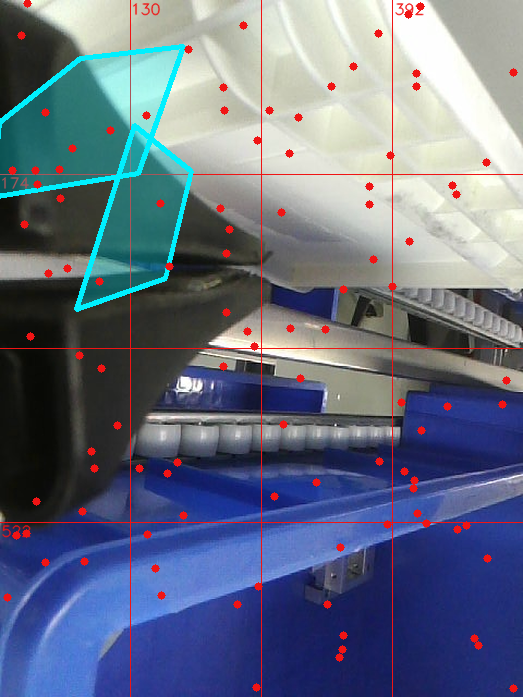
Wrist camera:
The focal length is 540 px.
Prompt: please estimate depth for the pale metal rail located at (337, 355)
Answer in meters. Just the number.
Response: 0.48

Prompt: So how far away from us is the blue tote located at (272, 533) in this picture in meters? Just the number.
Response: 0.17

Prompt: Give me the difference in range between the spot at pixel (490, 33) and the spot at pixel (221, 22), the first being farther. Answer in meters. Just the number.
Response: 0.21

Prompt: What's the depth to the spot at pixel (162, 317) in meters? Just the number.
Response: 0.07

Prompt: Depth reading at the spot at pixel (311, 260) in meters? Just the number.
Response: 0.40

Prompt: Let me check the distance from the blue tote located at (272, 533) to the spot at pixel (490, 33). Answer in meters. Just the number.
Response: 0.33

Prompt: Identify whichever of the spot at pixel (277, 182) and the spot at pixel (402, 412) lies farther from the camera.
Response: spot at pixel (402, 412)

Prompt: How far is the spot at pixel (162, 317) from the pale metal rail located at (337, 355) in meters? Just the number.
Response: 0.41

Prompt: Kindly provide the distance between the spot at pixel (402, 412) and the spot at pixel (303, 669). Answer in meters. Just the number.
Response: 0.25

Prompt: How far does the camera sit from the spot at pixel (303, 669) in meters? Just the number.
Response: 0.46

